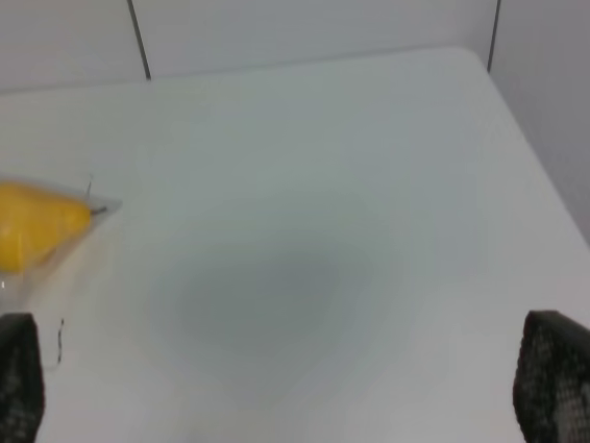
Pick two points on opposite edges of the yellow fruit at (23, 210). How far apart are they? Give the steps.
Physical size ~ 7.1 cm
Edges: (4, 181), (51, 253)
Size in the image = sqrt((51 - 4)**2 + (253 - 181)**2) = 86 px
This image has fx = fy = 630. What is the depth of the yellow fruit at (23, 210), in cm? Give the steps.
Depth = focal length * physical size / size in the image = 630 * 7.1 / 86 = 52.0 cm
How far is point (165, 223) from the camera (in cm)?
55.3
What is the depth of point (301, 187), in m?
0.57
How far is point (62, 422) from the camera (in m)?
0.43
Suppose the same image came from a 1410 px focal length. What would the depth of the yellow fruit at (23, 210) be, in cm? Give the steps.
Depth = focal length * physical size / size in the image = 1410 * 7.1 / 86 = 116.4 cm
